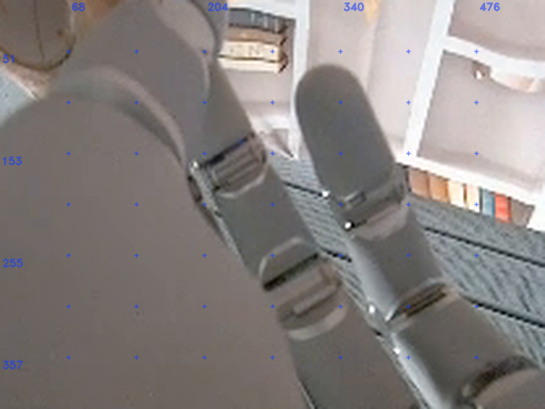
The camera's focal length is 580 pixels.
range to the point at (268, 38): 30.9 inches
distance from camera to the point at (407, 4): 27.1 inches
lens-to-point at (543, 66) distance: 26.6 inches
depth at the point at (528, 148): 28.8 inches
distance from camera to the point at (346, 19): 28.6 inches
